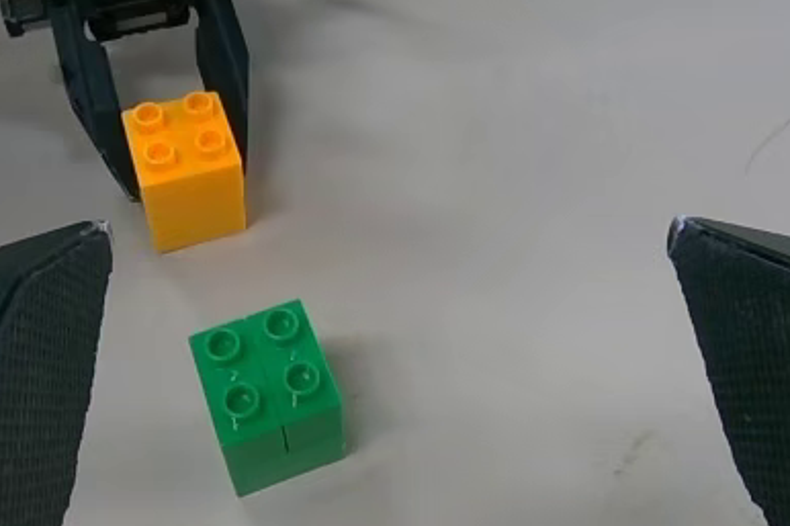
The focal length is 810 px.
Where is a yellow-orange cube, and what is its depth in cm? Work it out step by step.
Position in the image: (183, 142)
Opposite edges: (172, 100), (206, 240)
Size in pixels = sqrt((206 - 172)^2 + (240 - 100)^2) = 144 px
Real size ≈ 4.4 cm
Depth = focal length * real size / size in pixels = 810 * 4.4 / 144 = 24.8 cm
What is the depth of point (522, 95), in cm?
29.1
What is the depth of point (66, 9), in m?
0.26
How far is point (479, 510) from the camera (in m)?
0.20
